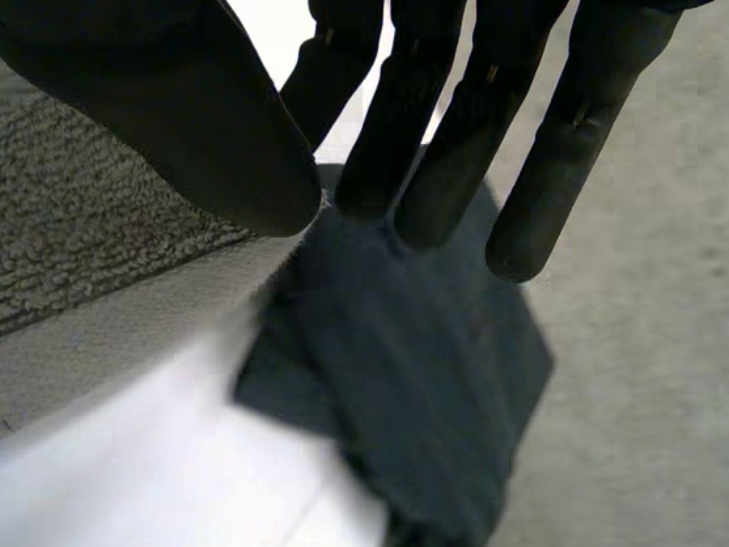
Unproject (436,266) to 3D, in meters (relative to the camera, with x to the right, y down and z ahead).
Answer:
(0.037, -0.004, 0.270)

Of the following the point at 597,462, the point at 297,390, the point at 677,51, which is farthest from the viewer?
the point at 597,462

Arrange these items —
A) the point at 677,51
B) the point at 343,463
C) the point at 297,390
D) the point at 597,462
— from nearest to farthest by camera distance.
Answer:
the point at 297,390 → the point at 343,463 → the point at 677,51 → the point at 597,462

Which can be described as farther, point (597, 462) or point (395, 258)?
point (597, 462)

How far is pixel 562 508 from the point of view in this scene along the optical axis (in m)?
0.745

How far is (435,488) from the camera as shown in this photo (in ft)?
0.758

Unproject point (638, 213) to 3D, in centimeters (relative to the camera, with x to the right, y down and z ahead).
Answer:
(30.1, -6.6, 56.7)

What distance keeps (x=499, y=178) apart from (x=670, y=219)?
0.188m

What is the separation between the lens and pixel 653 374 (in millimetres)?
621

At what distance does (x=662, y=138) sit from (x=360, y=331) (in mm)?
463

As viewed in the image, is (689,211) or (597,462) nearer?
(689,211)

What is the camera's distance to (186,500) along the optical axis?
19.7cm

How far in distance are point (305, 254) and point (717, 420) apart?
60.9 centimetres

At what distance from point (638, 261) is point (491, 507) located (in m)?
0.434

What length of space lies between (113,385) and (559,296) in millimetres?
558

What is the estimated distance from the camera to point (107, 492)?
17.5 centimetres

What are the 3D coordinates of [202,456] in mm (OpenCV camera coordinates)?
(-66, 74, 208)

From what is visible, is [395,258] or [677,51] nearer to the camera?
[395,258]

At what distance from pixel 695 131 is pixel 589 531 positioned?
558mm

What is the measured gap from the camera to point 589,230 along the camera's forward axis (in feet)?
1.949

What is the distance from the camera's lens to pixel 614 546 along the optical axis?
730mm

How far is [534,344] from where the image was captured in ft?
1.262

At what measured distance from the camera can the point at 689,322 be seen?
584 millimetres
